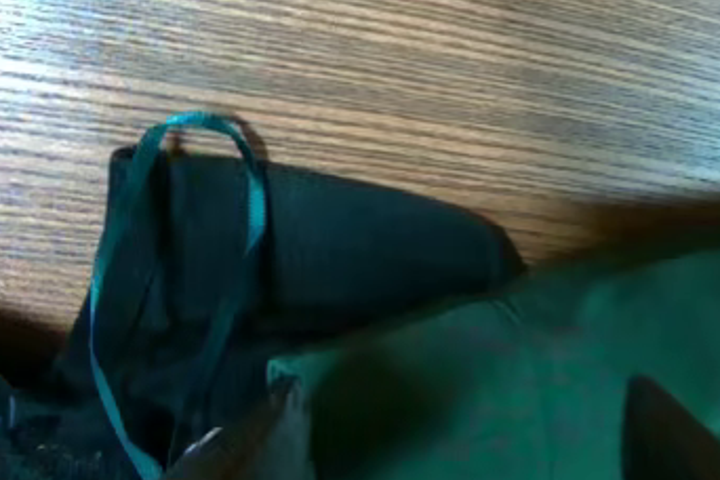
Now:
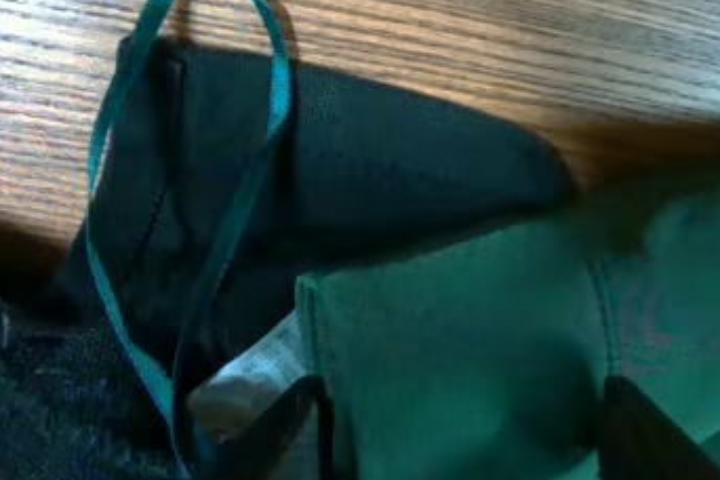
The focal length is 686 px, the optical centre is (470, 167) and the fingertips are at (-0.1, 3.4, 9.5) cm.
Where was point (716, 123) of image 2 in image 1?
[643, 199]
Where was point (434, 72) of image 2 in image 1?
[390, 167]
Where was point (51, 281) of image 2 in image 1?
[52, 365]
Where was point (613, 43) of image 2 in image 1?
[545, 135]
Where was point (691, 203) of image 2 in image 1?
[616, 282]
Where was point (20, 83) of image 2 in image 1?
[26, 190]
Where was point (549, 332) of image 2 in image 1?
[494, 400]
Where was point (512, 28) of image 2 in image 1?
[456, 126]
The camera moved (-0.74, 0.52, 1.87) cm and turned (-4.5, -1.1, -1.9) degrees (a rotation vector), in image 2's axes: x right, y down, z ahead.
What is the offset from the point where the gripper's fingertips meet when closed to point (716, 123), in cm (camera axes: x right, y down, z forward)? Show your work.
Same point in image 1: (643, 199)
Lens distortion: small
Without the rotation = (643, 199) rotated by (4.5, 1.1, 1.9) degrees = (657, 151)
Disparity in x = 657 - 716 = -59 px
Pixels from centre = 657 - 470 = 187 px
Depth = (focal length · move right - pixels from centre · move ahead) / disparity = (686 · (-0.74) - 187 · 1.87) / (-59) = (-507.64 - 349.69) / (-59) = -857.33 / (-59) = 14.5 cm
Right of the camera = (x - centre x) · depth / focal length = (716 - 470) · 14.5 / 686 = 5.2 cm
Down from the camera = (y - centre y) · depth / focal length = (123 - 167) · 14.5 / 686 = -0.9 cm
From the fingertips = (right, down, depth) - fingertips = (5.2, -0.9, 14.5) - (-0.1, 3.4, 9.5) = (5.3, -4.3, 5.0) cm
Would the fingertips close on that exact spot? no
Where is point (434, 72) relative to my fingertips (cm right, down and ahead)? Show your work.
Same point in image 1: (390, 167)
Lens distortion: small
Without the rotation = (390, 167) rotated by (4.5, 1.1, 1.9) degrees = (404, 111)
Disparity in y = 111 - 72 = 39 px
Pixels from centre = 111 - 167 = -56 px
Depth = (focal length · move down - pixels from centre · move ahead) / disparity = (686 · 0.52 - (-56) · 1.87) / 39 = (356.72 - (-104.72)) / 39 = 461.44 / 39 = 11.8 cm
Right of the camera = (x - centre x) · depth / focal length = (434 - 470) · 11.8 / 686 = -0.6 cm
Down from the camera = (y - centre y) · depth / focal length = (72 - 167) · 11.8 / 686 = -1.6 cm
From the fingertips = (right, down, depth) - fingertips = (-0.6, -1.6, 11.8) - (-0.1, 3.4, 9.5) = (-0.5, -5.0, 2.3) cm
Would the fingertips close on that exact spot? no
